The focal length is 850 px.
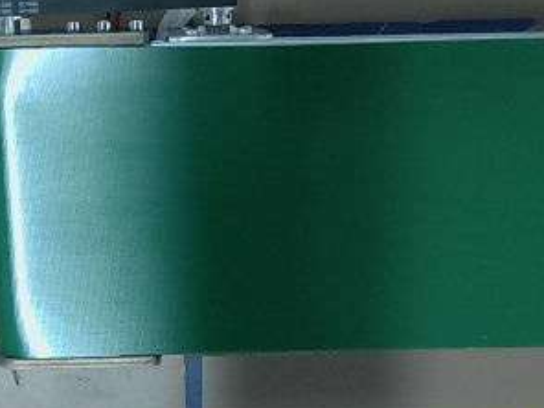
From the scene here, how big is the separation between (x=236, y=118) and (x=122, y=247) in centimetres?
8.1

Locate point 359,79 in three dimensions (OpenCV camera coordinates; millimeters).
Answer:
(39, -56, 386)

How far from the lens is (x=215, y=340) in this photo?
16.22 inches

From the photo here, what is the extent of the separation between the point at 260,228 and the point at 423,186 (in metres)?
0.078

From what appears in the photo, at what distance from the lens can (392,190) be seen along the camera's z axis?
15.79 inches

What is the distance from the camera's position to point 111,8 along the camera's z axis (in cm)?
38.3

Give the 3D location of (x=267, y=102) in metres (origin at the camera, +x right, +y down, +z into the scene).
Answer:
(-0.002, -0.046, 0.385)

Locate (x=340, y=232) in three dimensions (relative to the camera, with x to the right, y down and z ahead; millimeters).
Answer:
(32, 13, 404)

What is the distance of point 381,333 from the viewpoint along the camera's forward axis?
41.8 centimetres

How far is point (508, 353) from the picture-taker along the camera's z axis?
510mm

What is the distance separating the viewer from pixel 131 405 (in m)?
0.499

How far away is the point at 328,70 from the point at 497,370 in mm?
227

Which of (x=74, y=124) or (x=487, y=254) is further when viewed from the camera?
(x=487, y=254)

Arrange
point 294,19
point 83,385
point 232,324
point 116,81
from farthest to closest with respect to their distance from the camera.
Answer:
point 83,385
point 294,19
point 232,324
point 116,81

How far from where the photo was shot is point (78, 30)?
0.377m

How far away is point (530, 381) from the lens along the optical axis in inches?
20.31

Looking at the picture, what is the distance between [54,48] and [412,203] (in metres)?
0.179

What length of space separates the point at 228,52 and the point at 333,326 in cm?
14.0

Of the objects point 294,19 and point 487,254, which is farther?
point 294,19

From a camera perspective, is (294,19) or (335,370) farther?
(335,370)

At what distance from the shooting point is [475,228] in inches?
16.12

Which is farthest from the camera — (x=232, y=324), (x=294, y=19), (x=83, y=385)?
(x=83, y=385)

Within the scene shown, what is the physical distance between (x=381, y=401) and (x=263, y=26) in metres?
0.228
